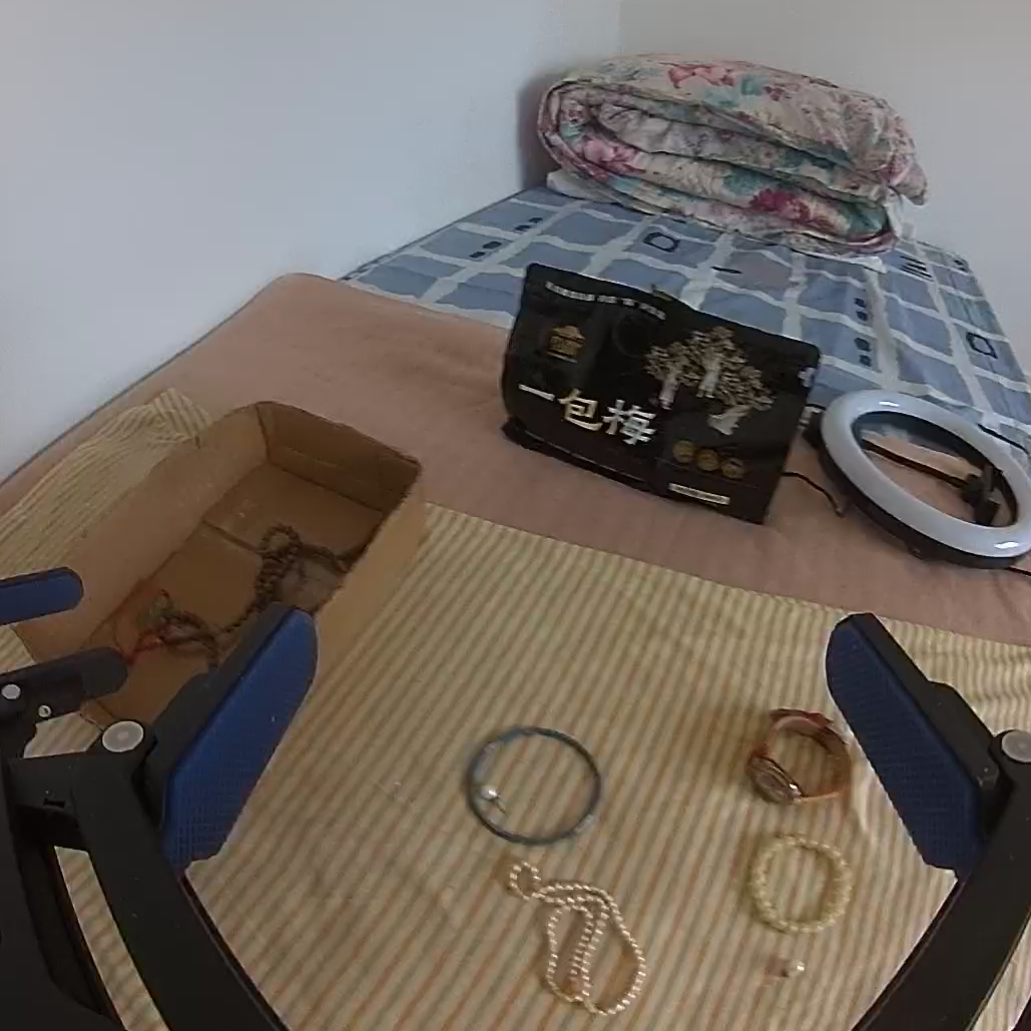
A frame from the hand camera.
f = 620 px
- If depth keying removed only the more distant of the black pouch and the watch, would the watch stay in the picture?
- Yes.
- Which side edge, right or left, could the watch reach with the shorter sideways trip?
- Right.
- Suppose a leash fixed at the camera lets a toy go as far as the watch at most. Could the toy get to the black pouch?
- No.
